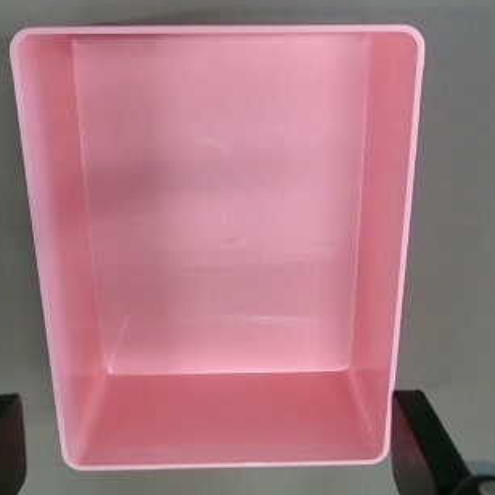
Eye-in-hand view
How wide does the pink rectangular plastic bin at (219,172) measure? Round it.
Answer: 0.24 m, roughly.
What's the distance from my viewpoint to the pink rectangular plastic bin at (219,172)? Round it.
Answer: It's 0.49 m away.
